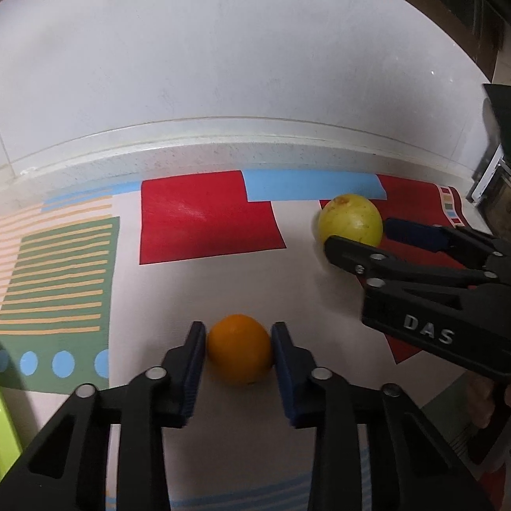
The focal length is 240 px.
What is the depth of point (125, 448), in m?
0.043
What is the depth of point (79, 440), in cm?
4.2
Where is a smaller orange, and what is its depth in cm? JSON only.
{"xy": [237, 343], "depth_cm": 10.2}
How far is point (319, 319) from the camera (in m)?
0.142
